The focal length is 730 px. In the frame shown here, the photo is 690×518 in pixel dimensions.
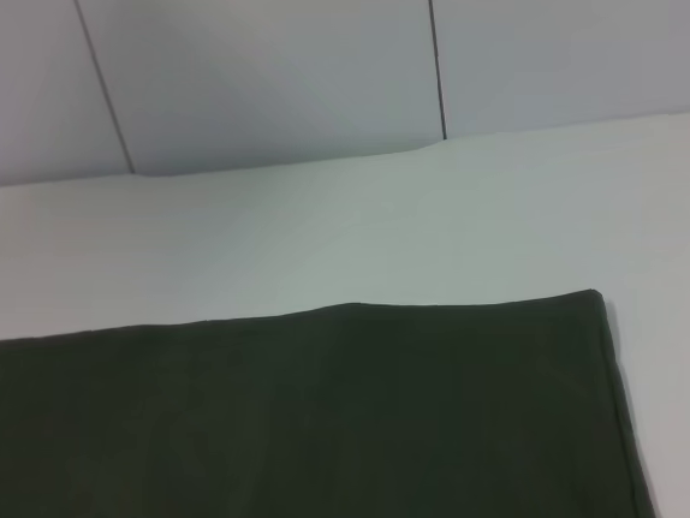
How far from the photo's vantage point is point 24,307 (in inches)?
24.79

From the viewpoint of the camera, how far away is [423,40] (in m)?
0.763

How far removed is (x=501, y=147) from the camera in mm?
779

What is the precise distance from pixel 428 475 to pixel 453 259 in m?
0.239

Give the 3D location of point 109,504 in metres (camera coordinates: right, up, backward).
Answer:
(-0.125, -0.131, -0.393)

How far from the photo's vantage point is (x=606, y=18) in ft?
2.386

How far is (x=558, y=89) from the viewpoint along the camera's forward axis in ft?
2.516

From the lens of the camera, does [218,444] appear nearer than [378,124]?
Yes

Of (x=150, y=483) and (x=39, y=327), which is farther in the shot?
(x=39, y=327)

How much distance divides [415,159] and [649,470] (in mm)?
499

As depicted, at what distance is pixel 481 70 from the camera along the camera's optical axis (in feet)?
2.522

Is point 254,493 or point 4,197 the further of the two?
point 4,197

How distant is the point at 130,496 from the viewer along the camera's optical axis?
39.5cm

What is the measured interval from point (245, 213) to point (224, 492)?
0.395m

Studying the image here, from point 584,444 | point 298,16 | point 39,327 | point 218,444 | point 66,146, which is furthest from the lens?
point 66,146

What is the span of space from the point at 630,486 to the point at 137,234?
1.765 ft

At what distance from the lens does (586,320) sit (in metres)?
0.464

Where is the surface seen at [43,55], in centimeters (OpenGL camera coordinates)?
(-35.0, 23.6, -87.1)

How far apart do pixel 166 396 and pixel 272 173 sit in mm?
408

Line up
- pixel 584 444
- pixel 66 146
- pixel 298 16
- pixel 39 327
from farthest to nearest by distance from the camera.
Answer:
pixel 66 146 → pixel 298 16 → pixel 39 327 → pixel 584 444

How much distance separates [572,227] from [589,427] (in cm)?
24.4

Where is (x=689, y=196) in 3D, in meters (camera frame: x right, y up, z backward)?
(0.285, 0.052, -0.601)

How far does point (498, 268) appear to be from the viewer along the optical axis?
0.549m
